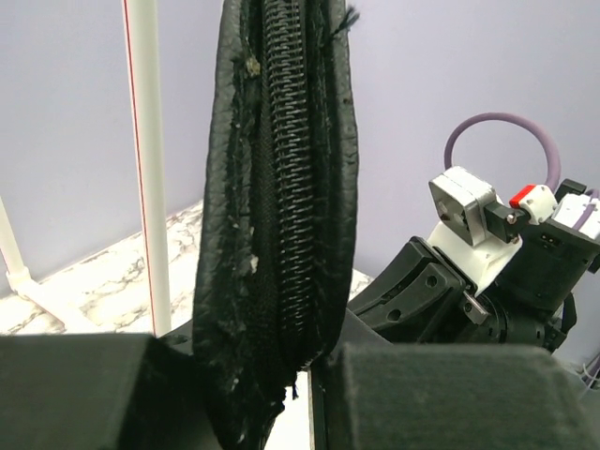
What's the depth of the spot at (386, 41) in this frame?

~71.8 centimetres.

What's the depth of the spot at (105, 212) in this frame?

~81.4 centimetres.

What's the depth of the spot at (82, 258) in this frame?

~80.5 centimetres.

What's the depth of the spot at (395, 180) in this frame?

~83.2 centimetres.

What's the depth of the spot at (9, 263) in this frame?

~65.8 centimetres.

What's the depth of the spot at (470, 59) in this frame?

~65.8 centimetres.

